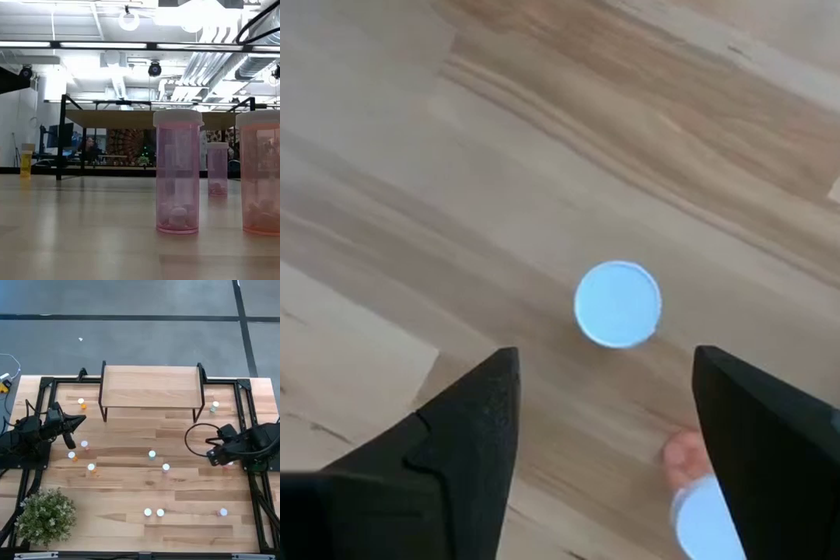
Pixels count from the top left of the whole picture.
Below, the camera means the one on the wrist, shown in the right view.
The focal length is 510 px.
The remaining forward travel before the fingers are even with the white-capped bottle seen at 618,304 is 43 millimetres.
